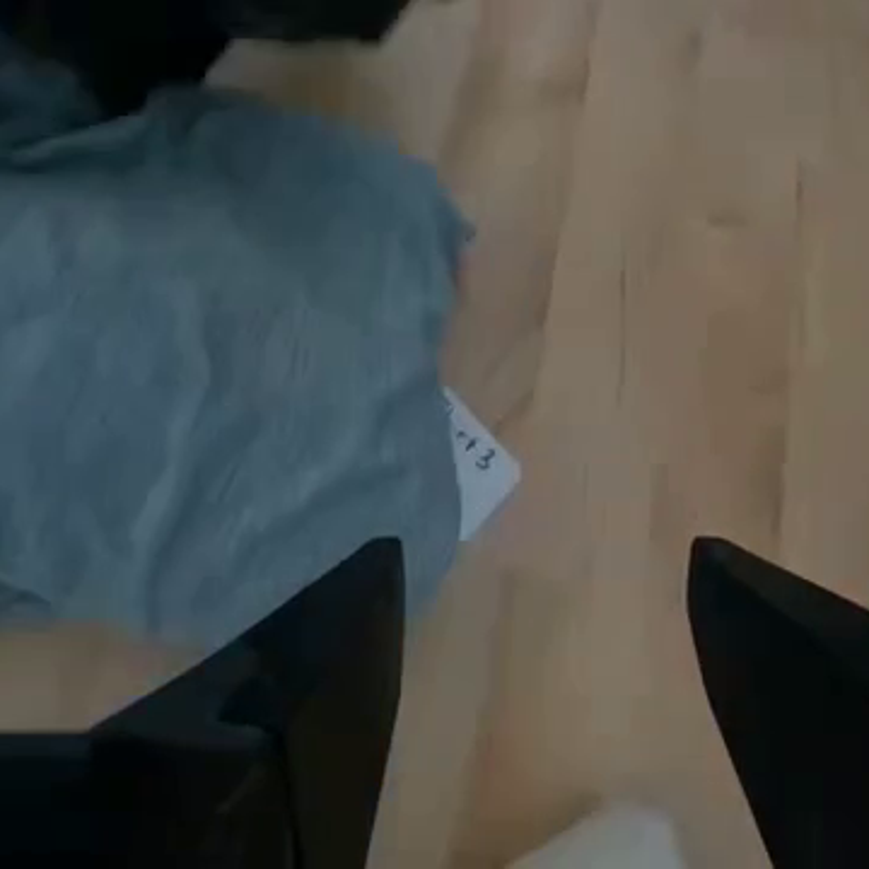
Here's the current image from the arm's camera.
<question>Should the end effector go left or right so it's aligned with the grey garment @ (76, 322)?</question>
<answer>Left</answer>
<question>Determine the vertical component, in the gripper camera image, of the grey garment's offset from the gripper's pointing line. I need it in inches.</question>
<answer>Up 0.5 inches</answer>
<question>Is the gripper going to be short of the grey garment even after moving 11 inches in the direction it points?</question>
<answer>No</answer>
